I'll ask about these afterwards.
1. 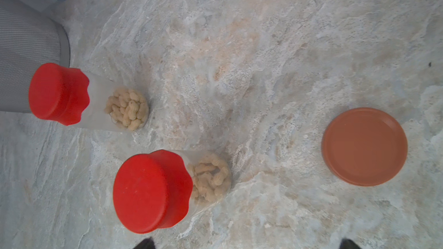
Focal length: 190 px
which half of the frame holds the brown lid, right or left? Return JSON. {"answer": "right"}
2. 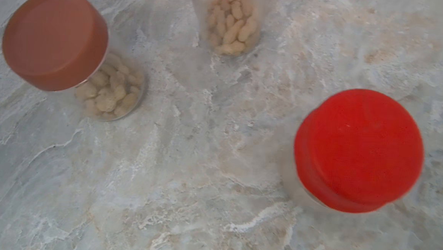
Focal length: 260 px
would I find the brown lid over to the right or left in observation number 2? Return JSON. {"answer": "left"}
